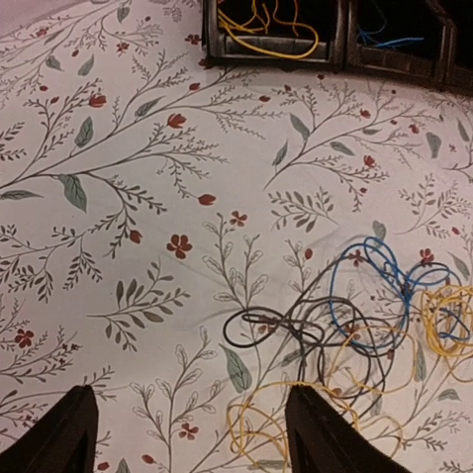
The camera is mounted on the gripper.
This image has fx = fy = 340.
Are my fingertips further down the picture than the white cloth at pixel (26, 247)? yes
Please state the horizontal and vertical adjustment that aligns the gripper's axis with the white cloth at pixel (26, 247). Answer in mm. left 123 millimetres, down 21 millimetres
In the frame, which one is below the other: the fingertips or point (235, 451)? point (235, 451)
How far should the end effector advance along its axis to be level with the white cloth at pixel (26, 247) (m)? approximately 0.140 metres
